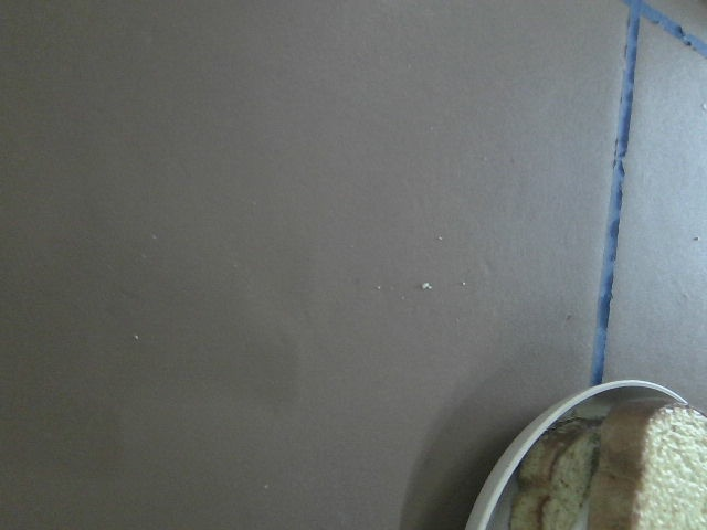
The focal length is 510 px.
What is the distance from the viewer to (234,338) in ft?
0.66

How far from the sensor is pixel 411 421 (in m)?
0.22

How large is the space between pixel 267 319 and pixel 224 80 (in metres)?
0.10

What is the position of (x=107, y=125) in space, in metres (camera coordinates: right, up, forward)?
(-0.091, 0.053, 0.190)

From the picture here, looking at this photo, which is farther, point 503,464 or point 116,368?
point 503,464

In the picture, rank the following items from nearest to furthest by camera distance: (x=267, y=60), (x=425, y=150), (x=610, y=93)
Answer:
1. (x=267, y=60)
2. (x=425, y=150)
3. (x=610, y=93)

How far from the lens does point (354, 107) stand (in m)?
0.22

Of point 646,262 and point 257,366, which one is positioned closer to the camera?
point 257,366

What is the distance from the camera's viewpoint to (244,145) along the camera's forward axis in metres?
0.20

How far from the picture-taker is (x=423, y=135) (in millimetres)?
232

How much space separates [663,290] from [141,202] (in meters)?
0.29

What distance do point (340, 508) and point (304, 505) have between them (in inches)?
0.61

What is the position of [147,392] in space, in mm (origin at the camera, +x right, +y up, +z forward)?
(-76, -46, 190)

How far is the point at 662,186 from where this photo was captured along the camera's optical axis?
12.09 inches

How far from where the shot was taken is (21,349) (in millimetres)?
178

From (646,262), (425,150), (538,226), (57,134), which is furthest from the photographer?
(646,262)

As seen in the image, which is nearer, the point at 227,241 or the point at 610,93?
the point at 227,241

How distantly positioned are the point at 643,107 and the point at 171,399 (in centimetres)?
30.0

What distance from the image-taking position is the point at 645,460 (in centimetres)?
22.2

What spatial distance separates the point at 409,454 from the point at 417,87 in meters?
0.16

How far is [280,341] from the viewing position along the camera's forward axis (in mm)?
205

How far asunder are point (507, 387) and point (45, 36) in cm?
24.0

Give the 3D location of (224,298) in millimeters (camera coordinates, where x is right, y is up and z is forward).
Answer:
(-50, -12, 199)
